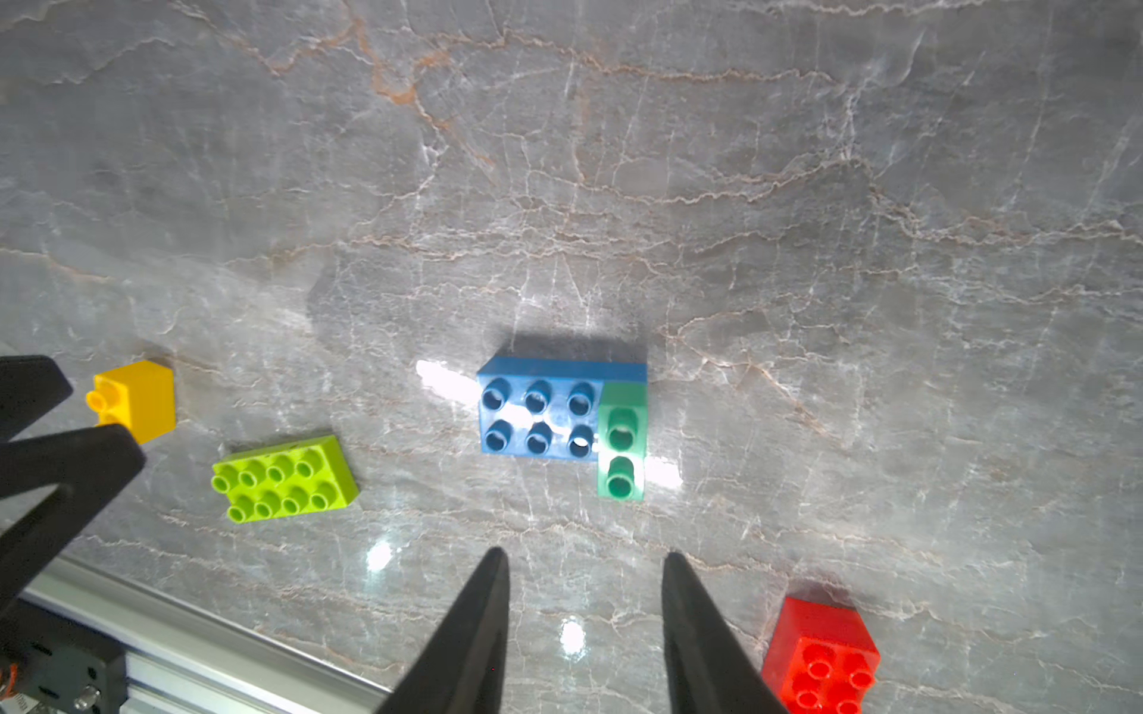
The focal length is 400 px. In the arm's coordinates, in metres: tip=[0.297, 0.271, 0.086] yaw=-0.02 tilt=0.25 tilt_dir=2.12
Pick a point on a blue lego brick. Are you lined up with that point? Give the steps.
Blue lego brick: at (537, 412)
Spot straight below the gripper: (599, 484)
Gap right in the image: about -0.024 m
Gap up in the image: about 0.015 m
Image right, in the arm's axes = (cos(yaw), sin(yaw)) = (cos(-0.02), sin(-0.02)) = (1.000, -0.020)
Image up, in the arm's axes = (-sin(yaw), cos(yaw)) = (0.020, 1.000)
Move = gap right * image right + gap up * image up = -0.024 * (1.000, -0.020) + 0.015 * (0.020, 1.000) = (-0.024, 0.015) m
New position = tip + move = (0.297, 0.271) + (-0.024, 0.015) = (0.273, 0.286) m
Distance to move = sqrt((-0.024)^2 + 0.015^2) = 0.028 m
Lined up (within 0.02 m)? 0.028 >= 0.02, so no
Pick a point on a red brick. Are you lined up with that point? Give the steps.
Red brick: at (820, 655)
Spot straight below the gripper: (599, 484)
Gap right in the image: about 0.089 m
Gap up in the image: about -0.080 m
Image right, in the arm's axes = (cos(yaw), sin(yaw)) = (cos(-0.02), sin(-0.02)) = (1.000, -0.020)
Image up, in the arm's axes = (-sin(yaw), cos(yaw)) = (0.020, 1.000)
Move = gap right * image right + gap up * image up = 0.089 * (1.000, -0.020) + (-0.080) * (0.020, 1.000) = (0.087, -0.082) m
New position = tip + move = (0.297, 0.271) + (0.087, -0.082) = (0.384, 0.189) m
Distance to move = sqrt(0.087^2 + (-0.082)^2) = 0.120 m
Lined up (within 0.02 m)? 0.120 >= 0.02, so no
